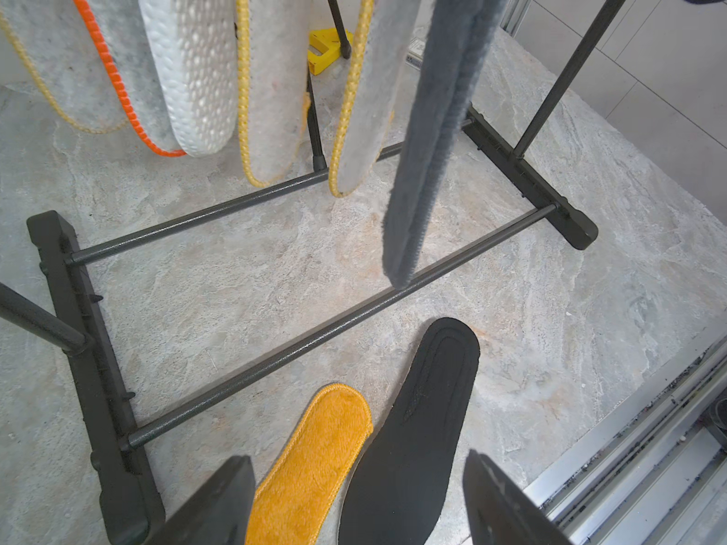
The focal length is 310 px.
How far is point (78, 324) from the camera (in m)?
0.270
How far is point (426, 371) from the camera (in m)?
0.310
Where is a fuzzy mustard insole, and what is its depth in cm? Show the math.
Location: (300, 486)
Edge pixels: (278, 459), (338, 489)
Size in the image = √((338 − 278)² + (489 − 459)²) = 67 px
True size ≈ 5.6 cm
Depth = focal length × true size ÷ size in the image = 310 × 5.6 ÷ 67 = 25.9 cm
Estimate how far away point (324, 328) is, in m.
0.316
